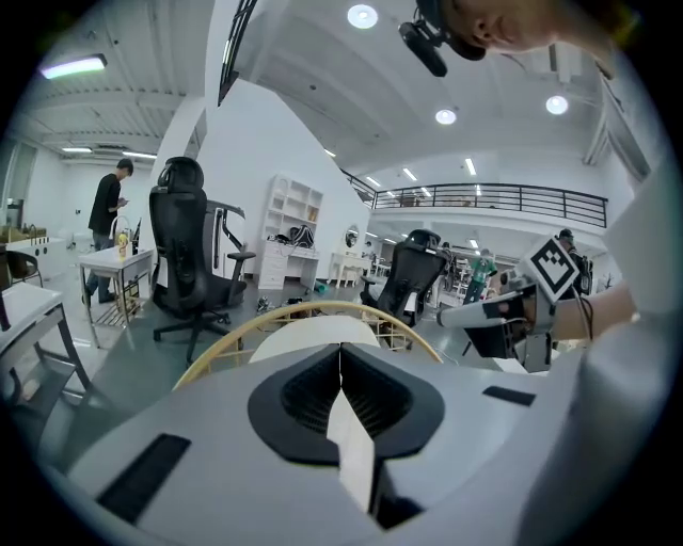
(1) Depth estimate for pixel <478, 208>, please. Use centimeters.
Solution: 322.1 centimeters
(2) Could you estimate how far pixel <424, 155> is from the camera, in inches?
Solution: 182.9 inches
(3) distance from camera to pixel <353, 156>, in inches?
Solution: 261.7 inches
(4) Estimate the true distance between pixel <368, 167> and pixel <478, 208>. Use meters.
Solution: 4.921 meters
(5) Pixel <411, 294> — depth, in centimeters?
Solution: 114.4 centimeters
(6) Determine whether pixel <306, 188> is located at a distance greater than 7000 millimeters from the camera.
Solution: no
